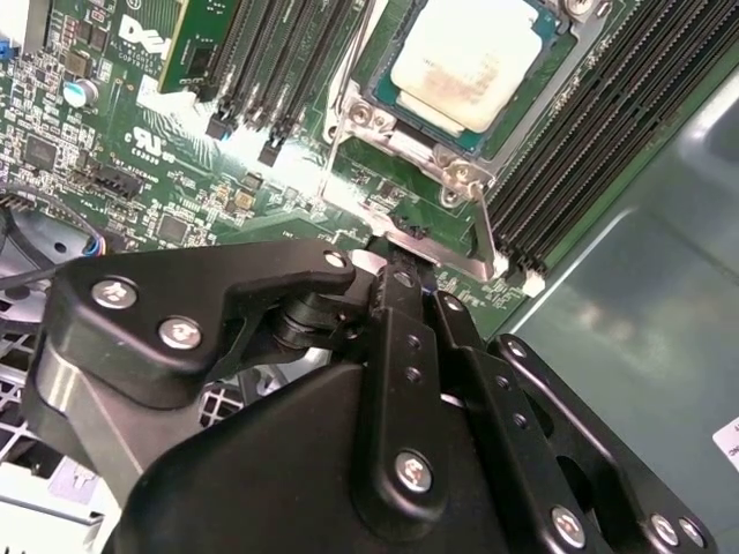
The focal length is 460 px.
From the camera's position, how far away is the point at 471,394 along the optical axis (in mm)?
92

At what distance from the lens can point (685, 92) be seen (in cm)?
17.2

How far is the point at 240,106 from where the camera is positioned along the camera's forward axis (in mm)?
171

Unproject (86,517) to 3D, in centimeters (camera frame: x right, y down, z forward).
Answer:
(-11.5, 10.0, 18.6)

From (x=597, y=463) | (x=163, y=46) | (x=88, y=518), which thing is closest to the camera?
(x=597, y=463)

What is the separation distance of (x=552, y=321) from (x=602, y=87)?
0.098 m

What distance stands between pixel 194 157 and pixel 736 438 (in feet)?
0.666

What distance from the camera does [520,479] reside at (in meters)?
0.070

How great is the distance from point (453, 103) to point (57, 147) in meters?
0.160

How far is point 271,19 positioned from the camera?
0.519ft

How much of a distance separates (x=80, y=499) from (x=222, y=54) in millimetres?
181

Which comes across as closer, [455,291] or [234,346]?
[234,346]

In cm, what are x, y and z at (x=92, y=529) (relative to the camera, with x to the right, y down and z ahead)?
(-11.5, 10.6, 18.9)

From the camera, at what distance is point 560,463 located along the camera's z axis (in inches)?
3.97

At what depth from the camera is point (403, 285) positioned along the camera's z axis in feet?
0.402

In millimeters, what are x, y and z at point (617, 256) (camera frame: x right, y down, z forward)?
(102, -7, 186)

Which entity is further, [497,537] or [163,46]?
[163,46]

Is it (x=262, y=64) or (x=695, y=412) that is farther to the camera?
(x=262, y=64)

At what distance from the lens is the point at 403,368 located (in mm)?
83

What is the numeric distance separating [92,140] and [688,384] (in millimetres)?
231

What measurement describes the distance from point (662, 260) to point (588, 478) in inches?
4.14

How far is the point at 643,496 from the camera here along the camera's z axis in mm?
85

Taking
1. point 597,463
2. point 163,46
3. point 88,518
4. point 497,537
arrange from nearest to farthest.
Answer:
point 497,537 → point 597,463 → point 163,46 → point 88,518
